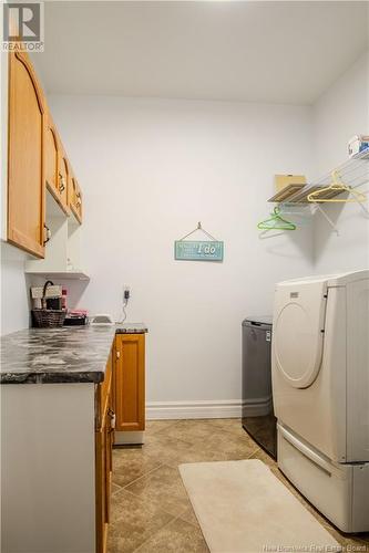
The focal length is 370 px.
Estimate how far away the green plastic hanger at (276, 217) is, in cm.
335.5
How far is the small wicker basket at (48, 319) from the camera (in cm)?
250.4
